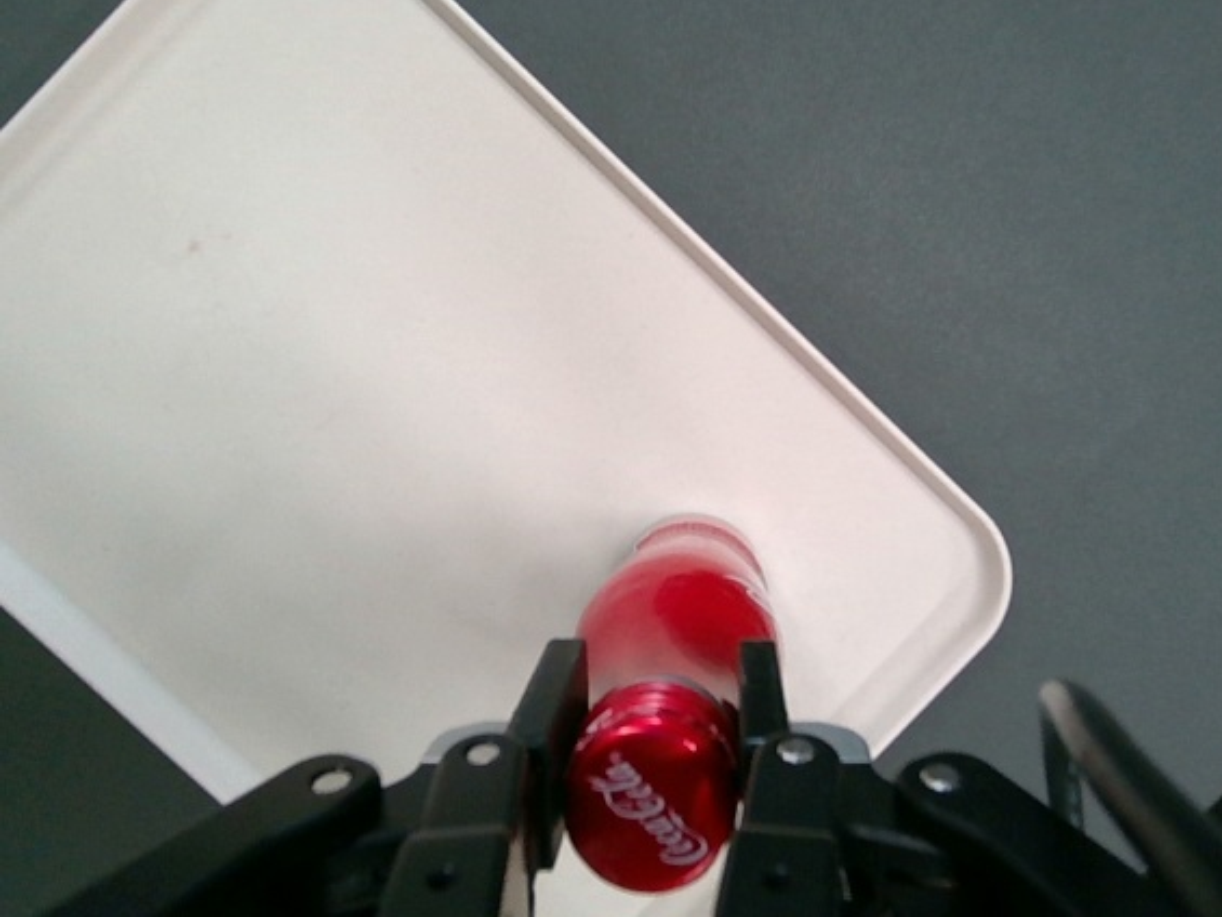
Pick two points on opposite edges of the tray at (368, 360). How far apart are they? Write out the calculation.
Actual size ~ 26.6 cm
Opposite edges: (155, 739), (665, 207)
Size in pixels = sqrt((665 - 155)**2 + (739 - 207)**2) = 737 px
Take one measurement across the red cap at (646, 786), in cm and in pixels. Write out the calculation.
Actual size ~ 2.5 cm
Opposite edges: (567, 786), (734, 786)
Size in pixels = 734 - 567 = 167 px
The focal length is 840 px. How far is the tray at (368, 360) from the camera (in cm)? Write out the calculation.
Distance from the camera = focal length * actual size / size in pixels = 840 * 26.6 / 737 = 30.3 cm
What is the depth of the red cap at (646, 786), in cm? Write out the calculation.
Distance from the camera = focal length * actual size / size in pixels = 840 * 2.5 / 167 = 12.6 cm
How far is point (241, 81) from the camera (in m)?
0.294
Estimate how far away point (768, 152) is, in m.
0.304
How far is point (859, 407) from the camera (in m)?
0.305
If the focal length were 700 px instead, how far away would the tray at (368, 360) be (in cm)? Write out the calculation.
Distance from the camera = focal length * actual size / size in pixels = 700 * 26.6 / 737 = 25.3 cm
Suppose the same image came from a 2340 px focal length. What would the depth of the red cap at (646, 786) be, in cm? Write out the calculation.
Distance from the camera = focal length * actual size / size in pixels = 2340 * 2.5 / 167 = 35.0 cm
